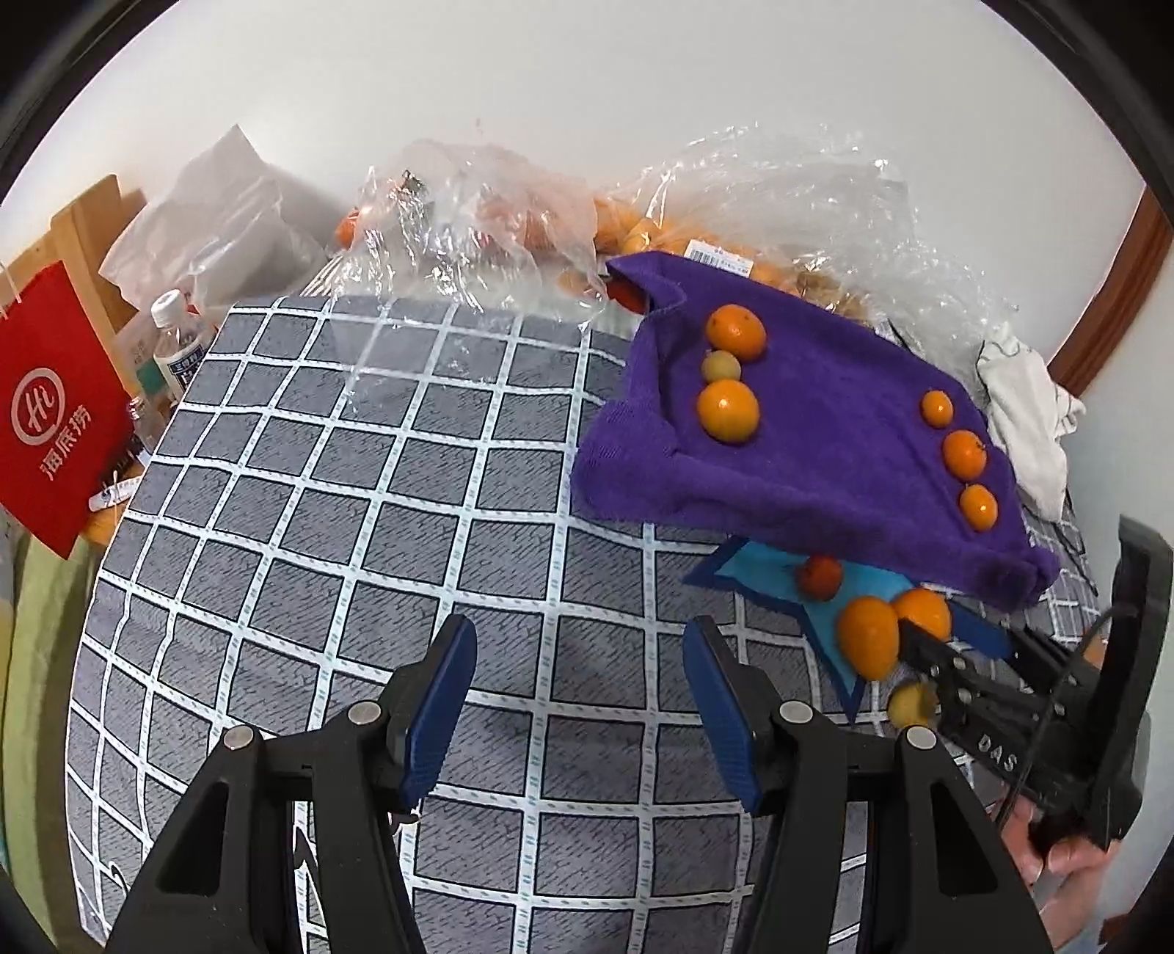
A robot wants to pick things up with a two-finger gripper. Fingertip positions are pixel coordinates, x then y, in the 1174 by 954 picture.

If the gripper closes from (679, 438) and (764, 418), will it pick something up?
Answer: Yes

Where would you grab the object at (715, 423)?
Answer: [[710, 378], [737, 478]]

